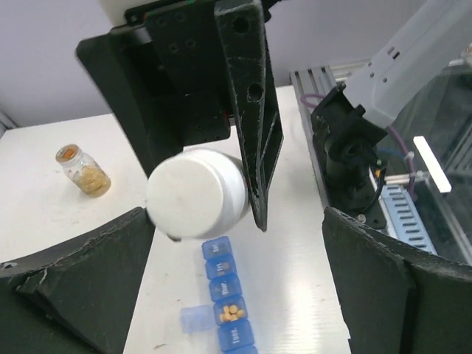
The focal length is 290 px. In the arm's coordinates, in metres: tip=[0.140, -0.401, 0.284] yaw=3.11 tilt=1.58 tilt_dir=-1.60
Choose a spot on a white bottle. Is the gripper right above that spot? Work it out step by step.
White bottle: pixel (197, 199)
Where the gripper would land: (236, 214)
Error right in the picture: about -0.015 m
Error up in the picture: about -0.003 m
Picture right, in the arm's axes = (cos(yaw), sin(yaw)) = (cos(3.11), sin(3.11)) = (-1.000, 0.032)
Picture up, in the arm's axes = (-sin(yaw), cos(yaw)) = (-0.032, -1.000)
Move = error right * picture right + error up * picture up = -0.015 * (-1.000, 0.032) + (-0.003) * (-0.032, -1.000) = (0.015, 0.003) m
Goal = tip + move = (0.140, -0.401) + (0.015, 0.003) = (0.155, -0.398) m
Distance to move = sqrt(0.015^2 + 0.003^2) = 0.015 m
Lined up (within 0.02 m)? 0.015 < 0.02, so yes
